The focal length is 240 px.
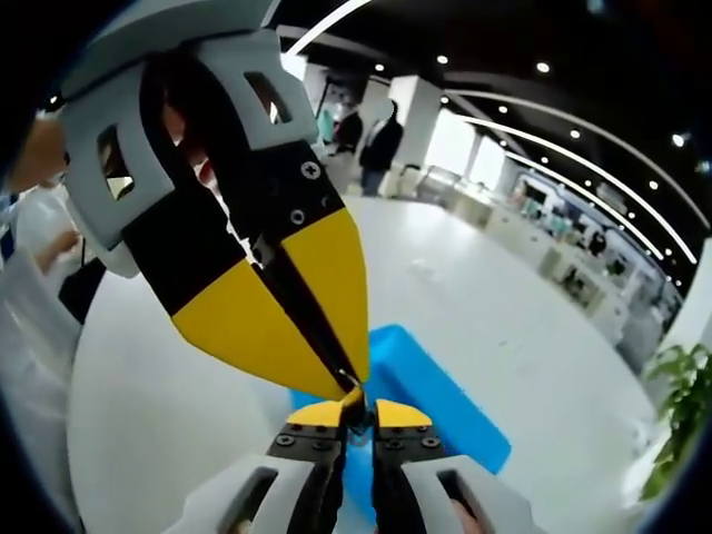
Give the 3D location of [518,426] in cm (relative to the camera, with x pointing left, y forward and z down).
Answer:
(-19.7, 19.9, 17.9)

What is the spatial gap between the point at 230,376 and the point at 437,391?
0.195m

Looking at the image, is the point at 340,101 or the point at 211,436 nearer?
the point at 211,436

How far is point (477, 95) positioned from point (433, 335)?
13.358 ft

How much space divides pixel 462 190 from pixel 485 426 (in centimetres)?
304.2

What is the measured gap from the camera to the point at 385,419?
82mm

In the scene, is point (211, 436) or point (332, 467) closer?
point (332, 467)

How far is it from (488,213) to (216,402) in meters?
2.867

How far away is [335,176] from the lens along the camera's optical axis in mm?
2141

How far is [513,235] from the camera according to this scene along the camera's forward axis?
6.639 feet

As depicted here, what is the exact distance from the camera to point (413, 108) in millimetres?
2777

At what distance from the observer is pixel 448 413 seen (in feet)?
0.585

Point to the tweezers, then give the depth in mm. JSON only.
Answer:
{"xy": [292, 292], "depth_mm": 59}

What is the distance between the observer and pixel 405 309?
1.128ft

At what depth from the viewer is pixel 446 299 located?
0.393 meters

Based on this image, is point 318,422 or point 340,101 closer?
point 318,422

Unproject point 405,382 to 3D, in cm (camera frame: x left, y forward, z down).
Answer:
(-4.7, 22.0, 10.2)

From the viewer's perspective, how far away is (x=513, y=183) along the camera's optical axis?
4.245m
